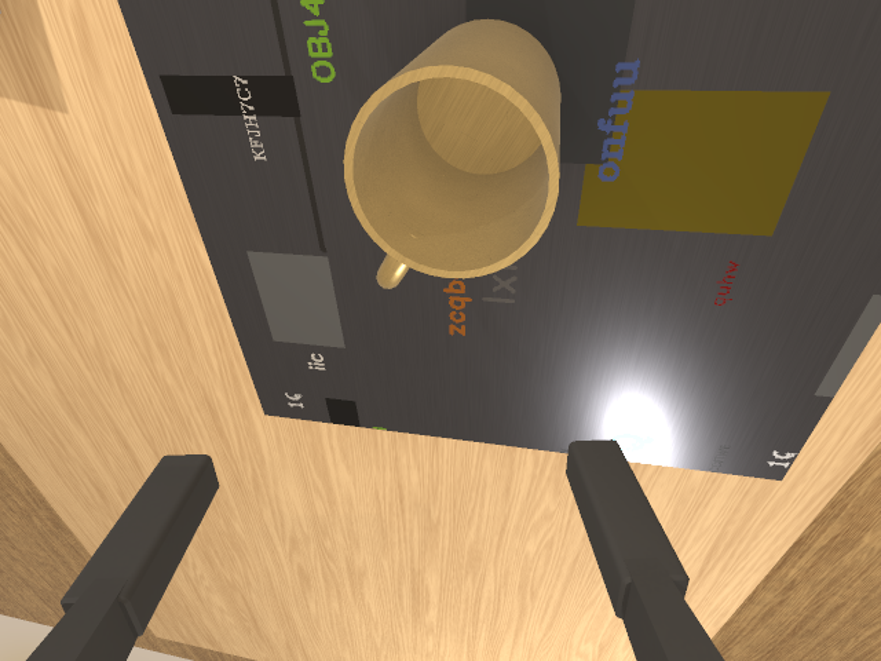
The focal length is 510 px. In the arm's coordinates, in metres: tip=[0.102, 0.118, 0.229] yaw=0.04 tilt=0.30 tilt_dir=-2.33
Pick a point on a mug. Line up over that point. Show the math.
Mug: at (459, 154)
Going straight down, the gripper lands at: (491, 155)
Gap right in the picture ≈ -0.016 m
Gap up in the picture ≈ 0.000 m
Picture right, in the arm's axes = (cos(yaw), sin(yaw)) = (cos(0.04), sin(0.04)) = (0.999, 0.040)
Picture up, in the arm's axes = (-sin(yaw), cos(yaw)) = (-0.040, 0.999)
Move = gap right × picture right + gap up × picture up = -0.016 × (0.999, 0.040) + 0.000 × (-0.040, 0.999) = (-0.016, -0.001) m
Target = tip + move = (0.102, 0.118) + (-0.016, -0.001) = (0.086, 0.117) m
Length of the move = √((-0.016)² + (-0.001)²) = 0.016 m
Lined up to begin with (within 0.02 m)? 0.016 < 0.02, so yes
